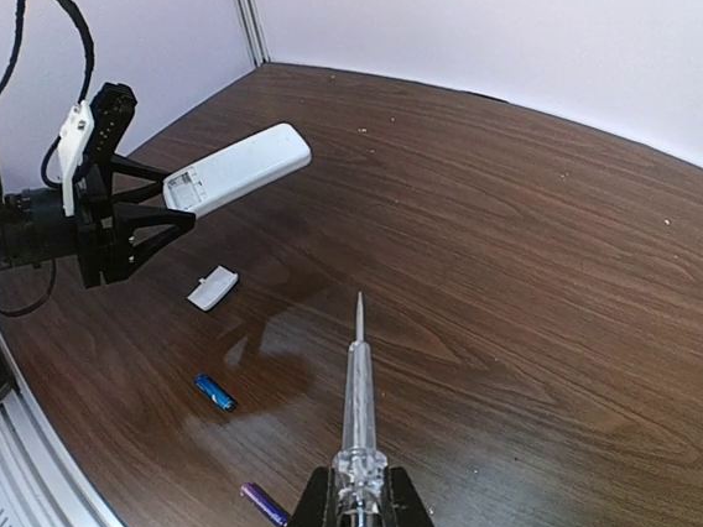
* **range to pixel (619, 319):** 0.322 metres
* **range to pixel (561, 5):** 0.457 metres
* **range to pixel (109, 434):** 0.311 metres
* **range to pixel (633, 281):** 0.346 metres
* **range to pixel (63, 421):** 0.321 metres
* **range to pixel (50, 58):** 0.491 metres
